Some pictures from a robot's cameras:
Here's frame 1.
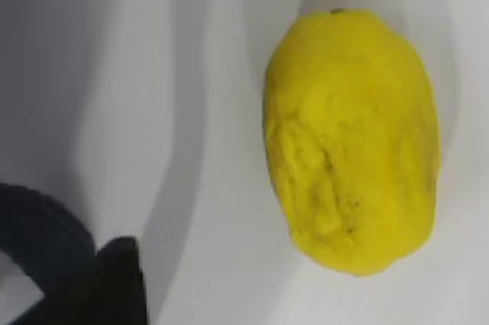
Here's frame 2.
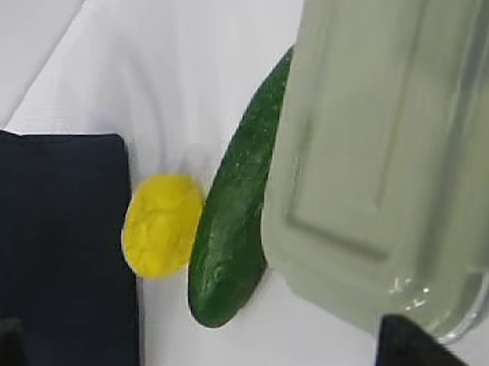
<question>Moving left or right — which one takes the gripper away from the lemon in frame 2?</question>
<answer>right</answer>
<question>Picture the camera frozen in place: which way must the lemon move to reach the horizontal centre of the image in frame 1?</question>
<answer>left</answer>
